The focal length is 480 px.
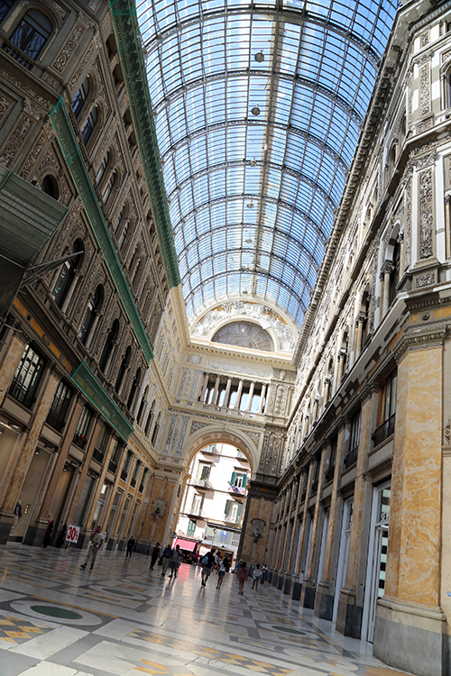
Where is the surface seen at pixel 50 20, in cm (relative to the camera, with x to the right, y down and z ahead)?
(-535, -975, 1462)

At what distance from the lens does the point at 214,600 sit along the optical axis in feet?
43.3

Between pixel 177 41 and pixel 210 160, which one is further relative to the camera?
pixel 210 160

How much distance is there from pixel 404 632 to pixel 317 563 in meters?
10.3

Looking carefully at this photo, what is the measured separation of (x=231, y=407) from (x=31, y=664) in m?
40.3

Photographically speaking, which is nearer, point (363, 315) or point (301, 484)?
point (363, 315)

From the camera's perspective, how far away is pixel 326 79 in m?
26.9

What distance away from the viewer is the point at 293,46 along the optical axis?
25.9 metres

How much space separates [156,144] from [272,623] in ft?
67.1

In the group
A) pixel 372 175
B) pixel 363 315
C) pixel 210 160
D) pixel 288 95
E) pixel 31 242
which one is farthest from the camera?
pixel 210 160

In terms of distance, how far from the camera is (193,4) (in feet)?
76.4

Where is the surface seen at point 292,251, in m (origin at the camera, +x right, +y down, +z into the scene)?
(6.00, -7.78, 42.59)

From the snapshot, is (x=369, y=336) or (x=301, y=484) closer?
(x=369, y=336)

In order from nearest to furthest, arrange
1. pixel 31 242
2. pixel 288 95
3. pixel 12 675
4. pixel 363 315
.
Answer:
1. pixel 12 675
2. pixel 31 242
3. pixel 363 315
4. pixel 288 95

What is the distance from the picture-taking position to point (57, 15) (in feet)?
47.8

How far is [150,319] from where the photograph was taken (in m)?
31.3

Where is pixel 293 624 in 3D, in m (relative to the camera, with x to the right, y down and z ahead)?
(1.64, 6.90, 11.49)

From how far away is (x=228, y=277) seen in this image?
48438 mm

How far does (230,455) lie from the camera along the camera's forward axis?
60281 millimetres

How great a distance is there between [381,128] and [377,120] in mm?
623

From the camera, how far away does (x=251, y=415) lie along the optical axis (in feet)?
142

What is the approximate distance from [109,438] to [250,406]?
19441 mm

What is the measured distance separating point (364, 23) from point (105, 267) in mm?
16600
